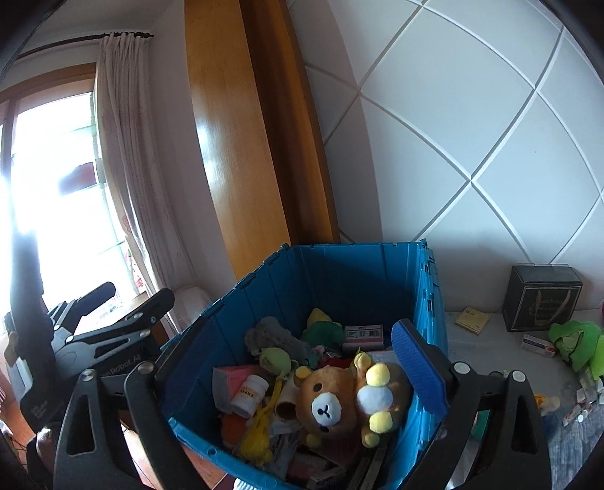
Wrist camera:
* **farther-by point (196, 87) vs the grey desktop at (490, 339):** 5 in
* **Euclidean the grey desktop at (490, 339)–the blue bin at (339, 271):** 21 in
* **camera-to-point (308, 372) distance:** 14 in
* **distance camera to point (329, 280):** 27 in
* **the blue bin at (339, 271) camera distance:** 26 in
* **camera range to point (150, 251):** 38 in
* **point (196, 87) ↔ point (413, 208) distance:** 34 in
